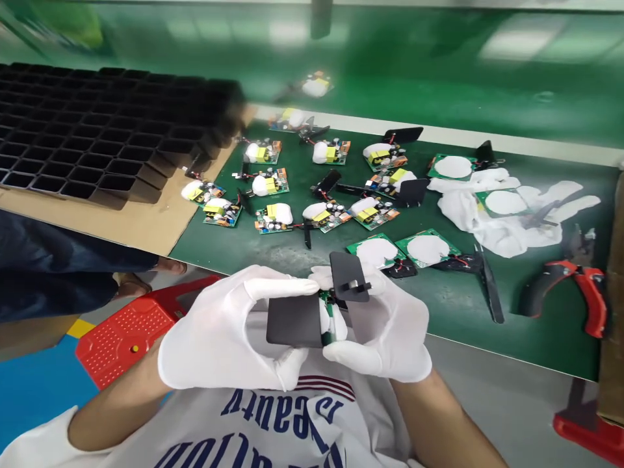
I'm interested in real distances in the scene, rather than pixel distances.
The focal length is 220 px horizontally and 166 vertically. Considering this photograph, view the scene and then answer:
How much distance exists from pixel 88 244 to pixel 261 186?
1.939ft

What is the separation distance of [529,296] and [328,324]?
10.40 inches

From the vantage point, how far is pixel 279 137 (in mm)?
358

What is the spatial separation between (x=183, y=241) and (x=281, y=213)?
0.161 m

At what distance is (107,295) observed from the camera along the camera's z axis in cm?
72.2

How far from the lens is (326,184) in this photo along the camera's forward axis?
311mm

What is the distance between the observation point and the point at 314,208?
0.298 metres

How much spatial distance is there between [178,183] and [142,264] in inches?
24.61

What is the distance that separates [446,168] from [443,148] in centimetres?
6.8

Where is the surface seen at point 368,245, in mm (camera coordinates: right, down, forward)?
(68, 19, 282)

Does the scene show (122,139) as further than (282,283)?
Yes

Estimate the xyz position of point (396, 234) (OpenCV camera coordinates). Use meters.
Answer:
(0.114, 0.001, 0.317)

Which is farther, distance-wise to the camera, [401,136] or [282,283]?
[401,136]

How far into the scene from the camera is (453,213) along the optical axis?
311mm

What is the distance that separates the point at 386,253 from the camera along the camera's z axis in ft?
0.889

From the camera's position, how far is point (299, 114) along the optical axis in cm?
34.9

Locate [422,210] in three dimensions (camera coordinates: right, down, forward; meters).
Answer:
(0.151, -0.043, 0.326)

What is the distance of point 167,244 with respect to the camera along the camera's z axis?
0.979 feet

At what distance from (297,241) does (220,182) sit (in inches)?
7.13

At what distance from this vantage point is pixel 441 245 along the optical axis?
0.278 metres
